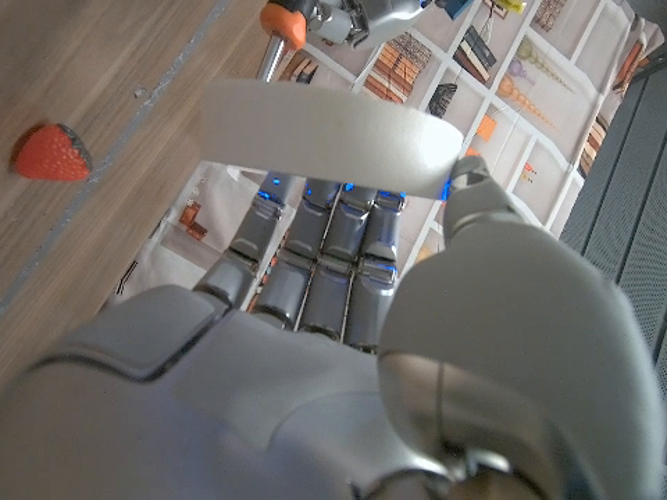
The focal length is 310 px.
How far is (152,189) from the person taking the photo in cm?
49.2

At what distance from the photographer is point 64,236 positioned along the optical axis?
35.4 centimetres

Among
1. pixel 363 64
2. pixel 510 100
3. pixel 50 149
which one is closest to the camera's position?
pixel 50 149

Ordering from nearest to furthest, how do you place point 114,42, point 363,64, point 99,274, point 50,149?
point 50,149
point 114,42
point 99,274
point 363,64

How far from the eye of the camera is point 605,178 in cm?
172.1

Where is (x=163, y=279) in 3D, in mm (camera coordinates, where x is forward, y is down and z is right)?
(598, 54, -330)

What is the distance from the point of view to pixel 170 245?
0.605 meters

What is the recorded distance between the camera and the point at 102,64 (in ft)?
0.906

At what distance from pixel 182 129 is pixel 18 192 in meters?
0.251

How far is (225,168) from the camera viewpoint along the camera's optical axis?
0.636 m

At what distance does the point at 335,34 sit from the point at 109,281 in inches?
20.09

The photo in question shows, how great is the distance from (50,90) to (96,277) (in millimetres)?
317

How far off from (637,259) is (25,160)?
1921 mm

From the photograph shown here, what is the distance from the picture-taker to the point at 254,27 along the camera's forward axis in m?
0.527

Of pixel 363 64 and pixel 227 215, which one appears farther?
pixel 363 64

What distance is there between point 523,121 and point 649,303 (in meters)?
0.987

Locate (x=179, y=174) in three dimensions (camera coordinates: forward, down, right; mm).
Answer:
(559, -125, -275)

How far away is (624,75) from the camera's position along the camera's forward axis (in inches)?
35.85

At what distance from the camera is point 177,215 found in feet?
1.997

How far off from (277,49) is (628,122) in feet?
7.858

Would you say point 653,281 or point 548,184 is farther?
point 653,281

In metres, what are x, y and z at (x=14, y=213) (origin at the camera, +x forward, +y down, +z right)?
(0.272, -0.029, -0.279)

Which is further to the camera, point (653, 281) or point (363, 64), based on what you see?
point (653, 281)
